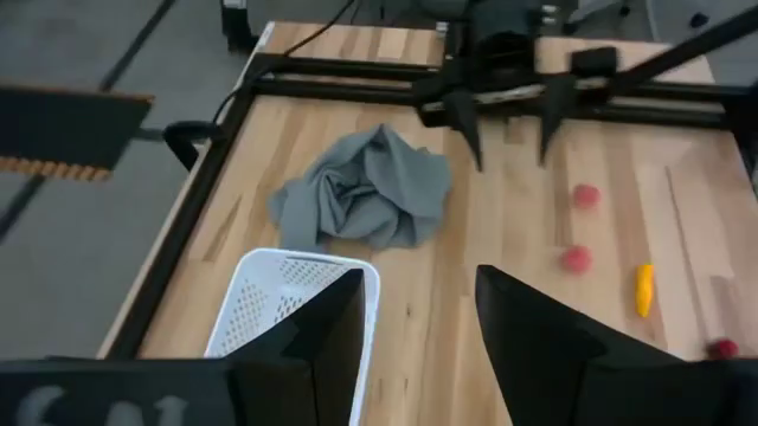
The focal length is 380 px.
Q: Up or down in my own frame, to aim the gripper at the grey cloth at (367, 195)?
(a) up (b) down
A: b
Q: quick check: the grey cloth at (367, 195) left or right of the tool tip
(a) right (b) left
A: b
